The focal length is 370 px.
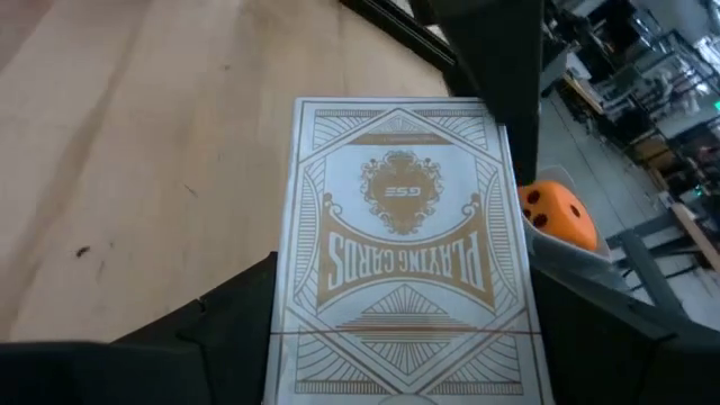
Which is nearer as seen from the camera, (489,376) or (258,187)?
(489,376)

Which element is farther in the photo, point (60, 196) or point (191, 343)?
point (60, 196)

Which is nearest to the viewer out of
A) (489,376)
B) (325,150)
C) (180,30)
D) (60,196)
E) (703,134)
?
(489,376)

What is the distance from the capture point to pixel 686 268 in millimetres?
2554

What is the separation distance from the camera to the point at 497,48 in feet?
0.360

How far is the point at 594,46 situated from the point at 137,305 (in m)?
6.159

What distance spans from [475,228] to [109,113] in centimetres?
22.9

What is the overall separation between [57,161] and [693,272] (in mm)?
3484

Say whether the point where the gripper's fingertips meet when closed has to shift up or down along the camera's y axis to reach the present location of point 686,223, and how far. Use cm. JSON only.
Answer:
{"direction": "down", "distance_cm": 9.0}

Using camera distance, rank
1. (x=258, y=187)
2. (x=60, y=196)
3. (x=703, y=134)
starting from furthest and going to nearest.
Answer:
(x=703, y=134) → (x=258, y=187) → (x=60, y=196)

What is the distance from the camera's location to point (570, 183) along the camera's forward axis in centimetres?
46.4

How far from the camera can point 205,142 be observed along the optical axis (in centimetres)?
25.2

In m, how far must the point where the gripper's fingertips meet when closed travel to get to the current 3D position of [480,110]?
0.055

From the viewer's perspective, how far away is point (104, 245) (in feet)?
0.597

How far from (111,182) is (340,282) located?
0.176 metres

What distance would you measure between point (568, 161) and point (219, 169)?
440.8 cm

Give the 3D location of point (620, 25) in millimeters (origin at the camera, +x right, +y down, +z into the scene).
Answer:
(3376, -2328, 4709)

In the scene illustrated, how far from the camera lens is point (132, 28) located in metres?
0.262

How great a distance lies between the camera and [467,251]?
92mm

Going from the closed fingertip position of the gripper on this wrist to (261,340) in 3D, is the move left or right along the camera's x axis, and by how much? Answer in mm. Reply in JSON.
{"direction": "left", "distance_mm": 33}

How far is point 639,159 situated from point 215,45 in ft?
20.657

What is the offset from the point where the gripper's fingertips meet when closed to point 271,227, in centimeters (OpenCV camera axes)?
(-7.2, -0.2, 14.1)

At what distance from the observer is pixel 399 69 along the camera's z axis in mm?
521

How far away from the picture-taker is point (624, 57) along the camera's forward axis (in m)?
4.902

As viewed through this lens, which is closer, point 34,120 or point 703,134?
point 34,120

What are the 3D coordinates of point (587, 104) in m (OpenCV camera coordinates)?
(1.585, -0.699, 2.535)

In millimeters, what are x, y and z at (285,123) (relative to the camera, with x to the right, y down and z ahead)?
(-66, -69, 313)
